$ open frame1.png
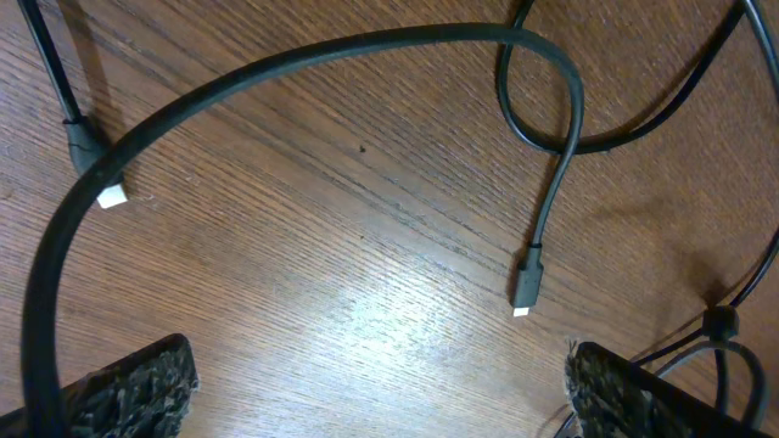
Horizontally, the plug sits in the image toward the right.
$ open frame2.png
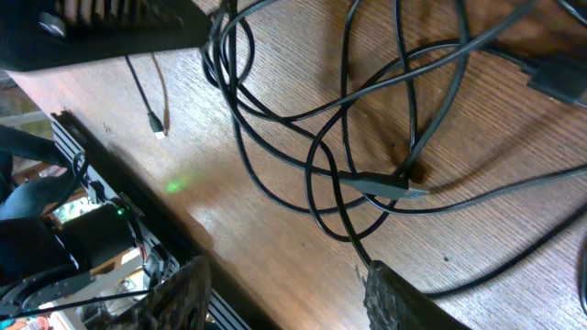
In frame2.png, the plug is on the right.
